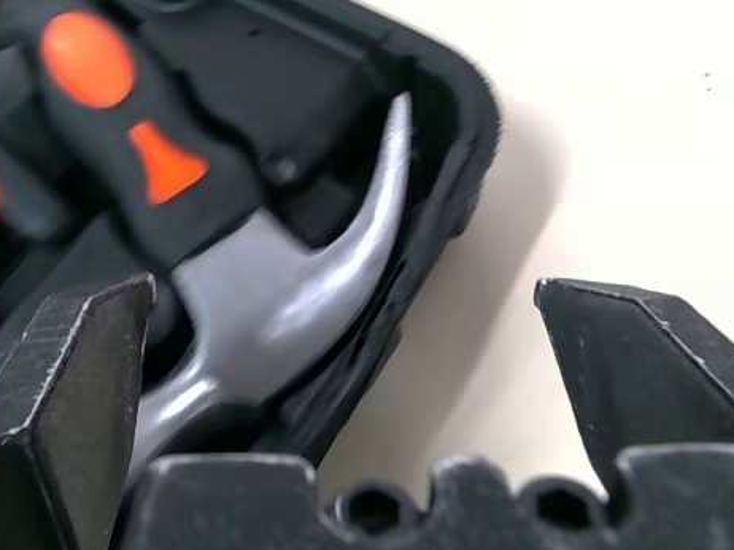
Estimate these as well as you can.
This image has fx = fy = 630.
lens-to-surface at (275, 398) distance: 5.1in
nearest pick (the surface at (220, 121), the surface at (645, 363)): the surface at (645, 363)
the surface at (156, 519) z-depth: 1.8in
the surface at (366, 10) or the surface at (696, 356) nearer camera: the surface at (696, 356)
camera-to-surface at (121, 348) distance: 3.3in
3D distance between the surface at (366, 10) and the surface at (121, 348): 4.8in
